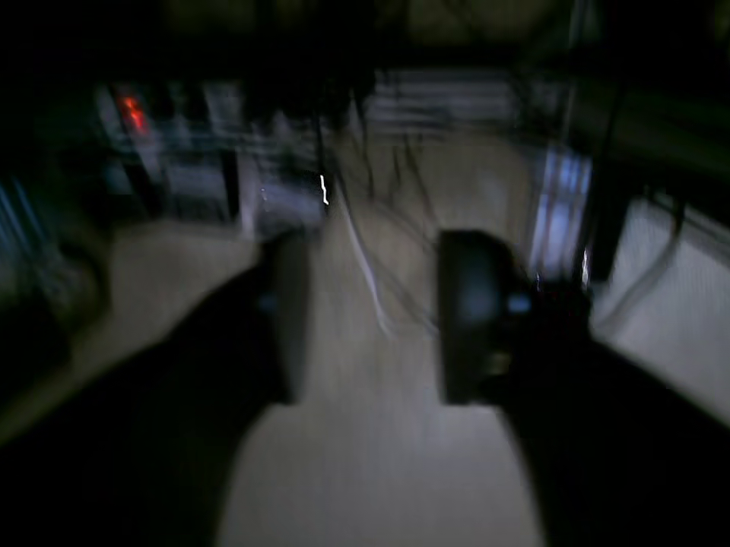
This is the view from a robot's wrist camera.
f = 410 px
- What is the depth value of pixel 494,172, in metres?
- 0.651 m
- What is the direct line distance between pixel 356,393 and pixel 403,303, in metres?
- 0.244 m
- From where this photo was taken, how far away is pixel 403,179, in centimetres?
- 68.3 cm
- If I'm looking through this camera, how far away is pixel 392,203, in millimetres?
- 703 mm
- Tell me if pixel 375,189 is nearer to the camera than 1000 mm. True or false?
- True
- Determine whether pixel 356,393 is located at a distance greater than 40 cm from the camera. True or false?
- True
